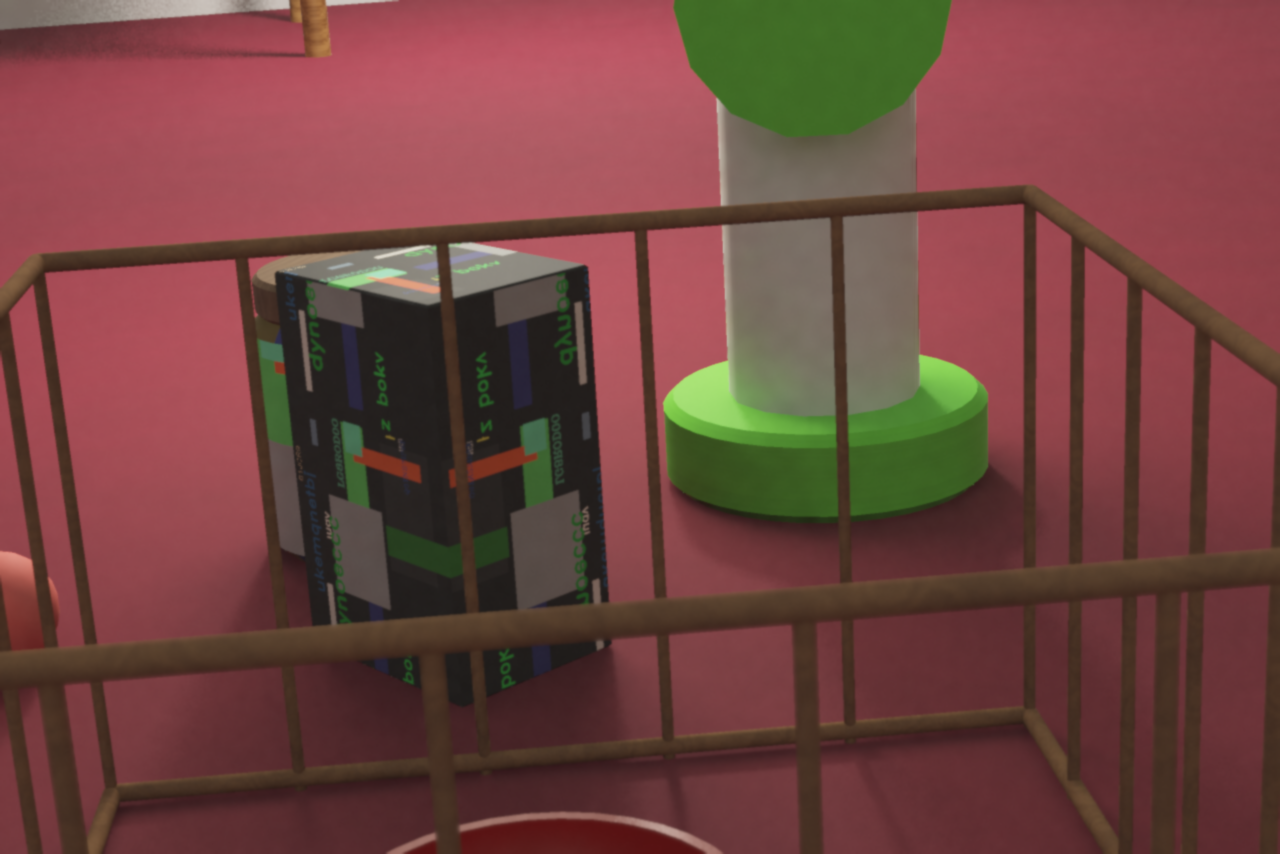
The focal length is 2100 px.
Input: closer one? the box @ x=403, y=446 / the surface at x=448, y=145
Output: the box @ x=403, y=446
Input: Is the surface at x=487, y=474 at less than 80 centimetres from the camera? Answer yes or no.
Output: yes
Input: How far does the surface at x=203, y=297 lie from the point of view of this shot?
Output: approximately 120.0 centimetres
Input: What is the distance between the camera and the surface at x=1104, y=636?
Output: approximately 67.3 centimetres
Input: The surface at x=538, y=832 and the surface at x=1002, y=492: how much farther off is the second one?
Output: approximately 30.4 centimetres
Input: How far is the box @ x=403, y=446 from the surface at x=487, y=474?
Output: approximately 2.7 centimetres
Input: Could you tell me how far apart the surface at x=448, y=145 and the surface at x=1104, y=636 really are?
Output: approximately 107.3 centimetres
